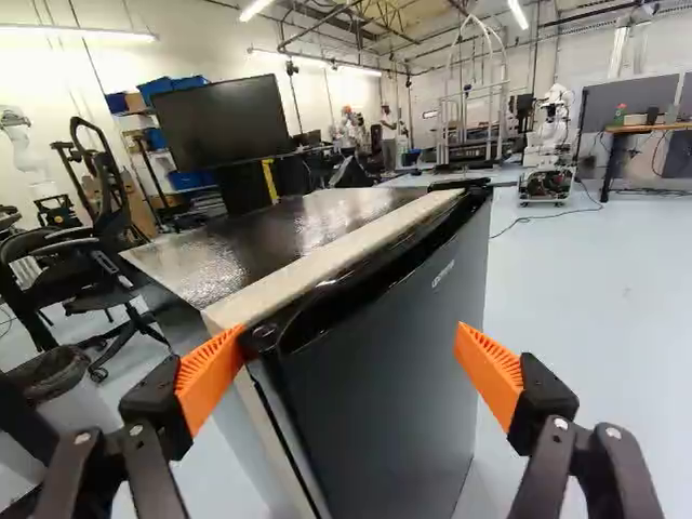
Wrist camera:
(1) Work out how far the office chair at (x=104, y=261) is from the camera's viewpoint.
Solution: 114.2 cm
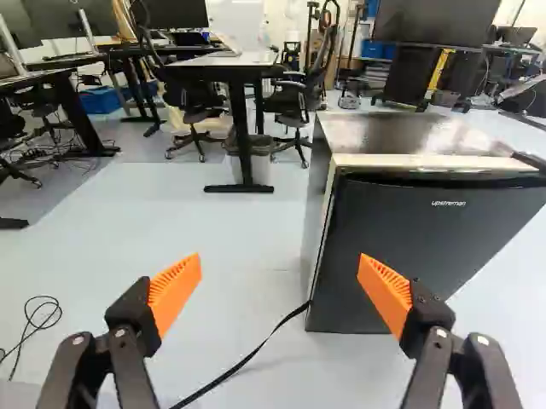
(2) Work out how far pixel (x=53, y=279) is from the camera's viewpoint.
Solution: 107.3 cm
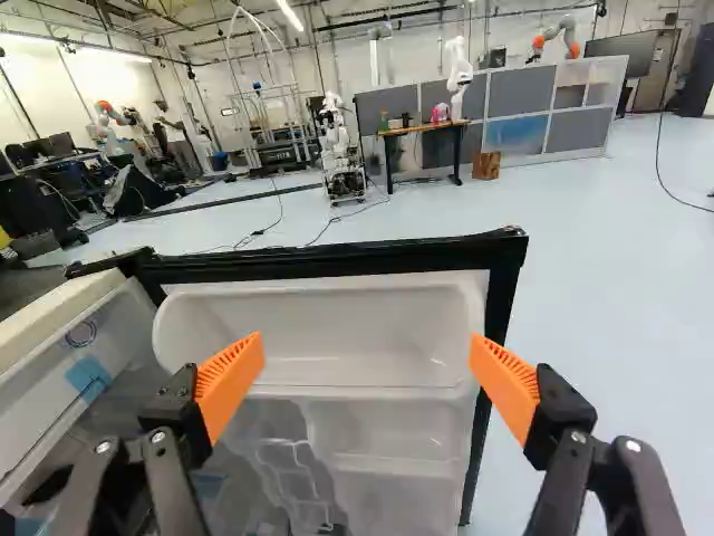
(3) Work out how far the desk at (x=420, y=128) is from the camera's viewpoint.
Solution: 314.3 cm
